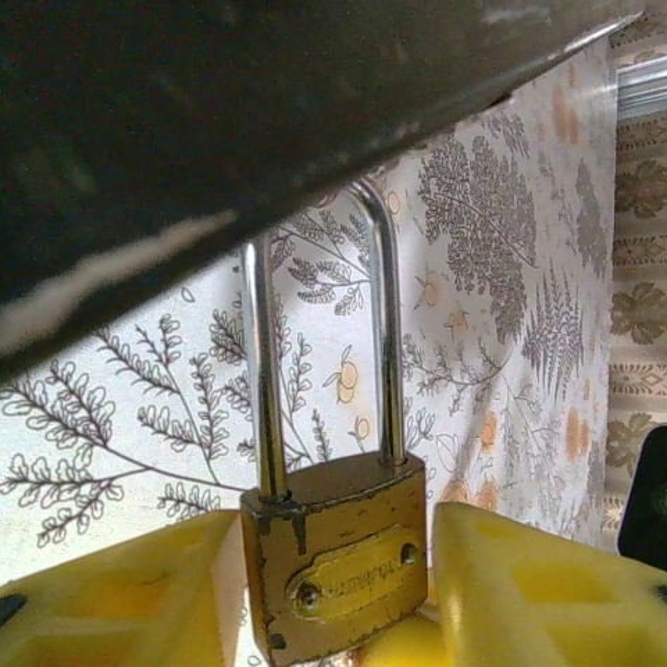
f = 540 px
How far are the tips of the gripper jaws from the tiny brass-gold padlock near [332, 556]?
0.6 cm
